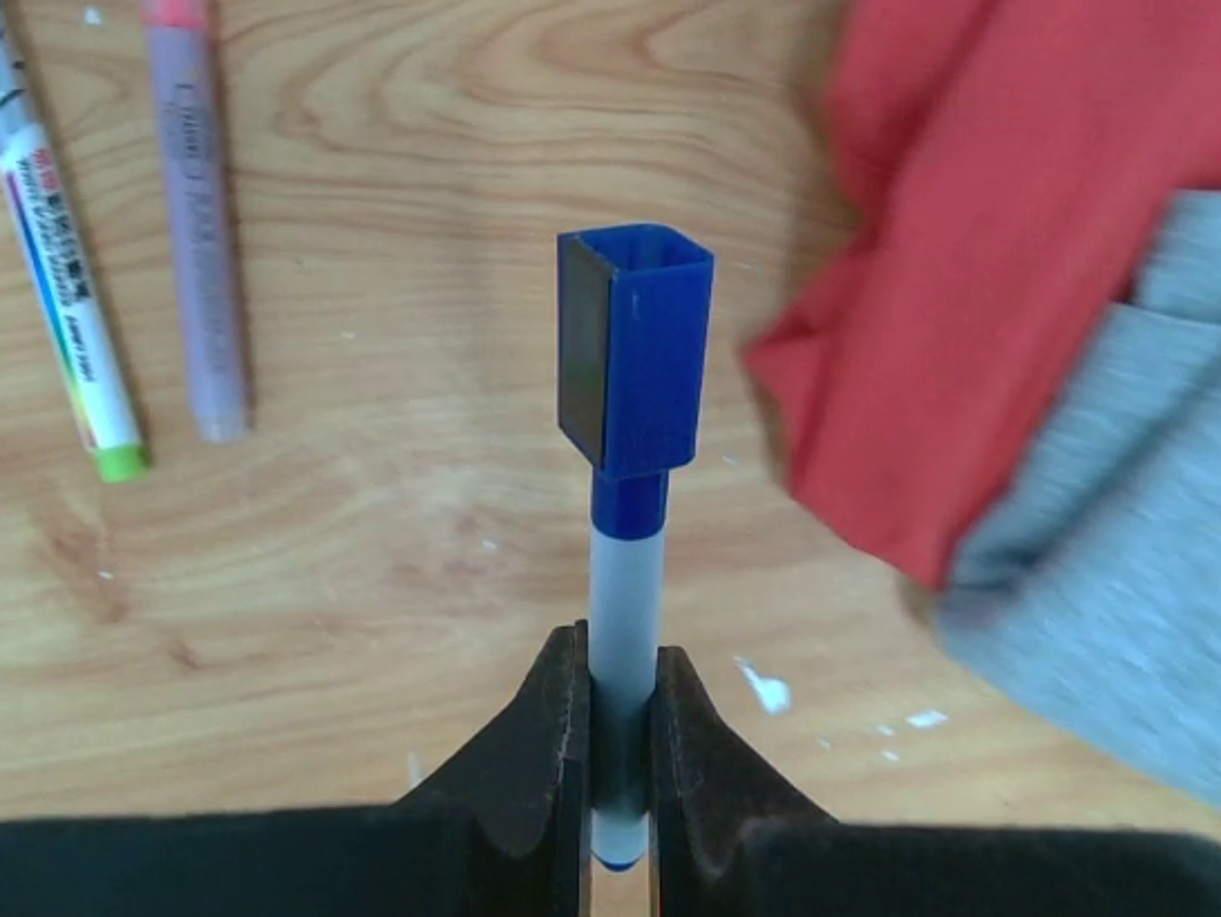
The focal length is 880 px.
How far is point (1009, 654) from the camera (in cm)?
18.7
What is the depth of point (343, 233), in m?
0.186
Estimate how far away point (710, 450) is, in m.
0.201
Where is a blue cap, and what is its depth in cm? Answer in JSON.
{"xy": [638, 285], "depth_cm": 8.7}
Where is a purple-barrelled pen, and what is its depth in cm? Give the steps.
Location: (180, 43)
Edge pixels: (170, 222), (226, 216)
Apparent size = √((226 - 170)² + (222 - 216)²) = 56 px
True size ≈ 1.1 cm
Depth = focal length · true size / apparent size = 880 · 1.1 / 56 = 17.3 cm
